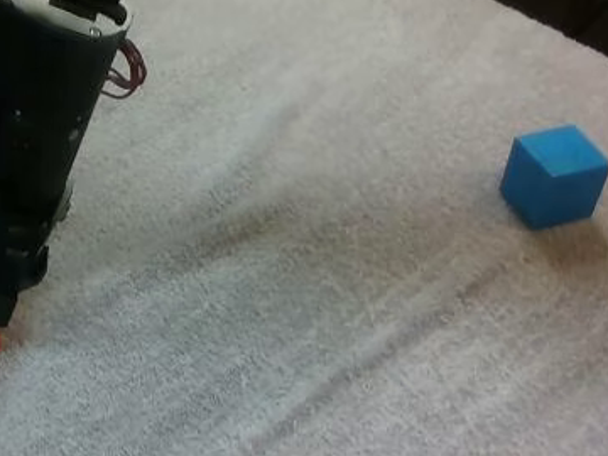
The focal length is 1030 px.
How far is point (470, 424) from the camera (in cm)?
50.1
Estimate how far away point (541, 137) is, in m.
0.589
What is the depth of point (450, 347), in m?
0.535
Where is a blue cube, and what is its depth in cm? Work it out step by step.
Position in the image: (558, 173)
Endpoints: (545, 132), (567, 222)
Span in pixels = √((567 − 545)² + (222 − 132)²) = 93 px
True span ≈ 5.3 cm
Depth = focal length × true span / span in pixels = 1030 × 5.3 / 93 = 58.7 cm
